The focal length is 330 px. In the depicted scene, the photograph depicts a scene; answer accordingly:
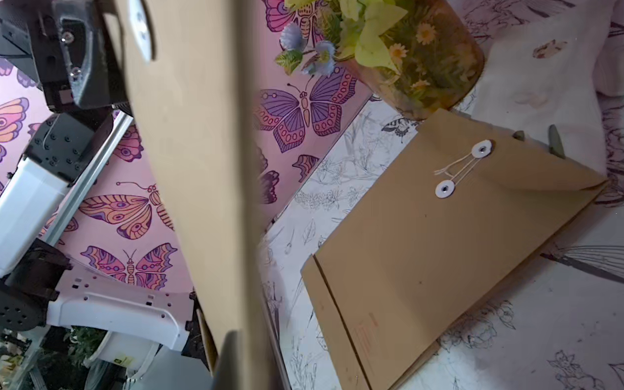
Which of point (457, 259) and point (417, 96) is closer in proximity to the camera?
point (457, 259)

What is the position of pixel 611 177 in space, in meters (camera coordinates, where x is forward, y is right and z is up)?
(0.367, 0.265, 0.018)

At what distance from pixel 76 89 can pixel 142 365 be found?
906 mm

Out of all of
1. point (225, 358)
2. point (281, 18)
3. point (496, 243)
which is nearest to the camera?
point (225, 358)

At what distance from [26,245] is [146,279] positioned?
19.55 inches

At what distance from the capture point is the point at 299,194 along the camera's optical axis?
0.74 metres

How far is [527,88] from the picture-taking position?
0.46 meters

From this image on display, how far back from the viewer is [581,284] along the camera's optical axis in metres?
0.35

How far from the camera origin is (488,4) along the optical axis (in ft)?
1.94

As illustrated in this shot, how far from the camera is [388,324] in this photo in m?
0.45

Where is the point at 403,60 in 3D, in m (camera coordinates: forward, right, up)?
(0.491, 0.122, 0.180)

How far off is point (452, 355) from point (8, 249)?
503mm

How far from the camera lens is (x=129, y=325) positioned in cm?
45.4

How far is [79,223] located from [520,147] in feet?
2.68

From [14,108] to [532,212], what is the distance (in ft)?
2.77

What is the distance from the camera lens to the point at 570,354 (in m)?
0.33

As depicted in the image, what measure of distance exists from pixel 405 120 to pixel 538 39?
0.19 m

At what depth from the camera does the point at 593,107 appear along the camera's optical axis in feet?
1.26

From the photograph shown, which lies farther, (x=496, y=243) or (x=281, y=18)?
(x=281, y=18)

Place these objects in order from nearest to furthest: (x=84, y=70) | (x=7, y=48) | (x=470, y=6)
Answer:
1. (x=84, y=70)
2. (x=7, y=48)
3. (x=470, y=6)

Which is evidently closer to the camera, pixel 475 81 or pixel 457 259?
pixel 457 259

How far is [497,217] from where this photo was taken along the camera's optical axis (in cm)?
40.0

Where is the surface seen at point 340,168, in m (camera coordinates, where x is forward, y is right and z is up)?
(0.678, 0.049, 0.053)
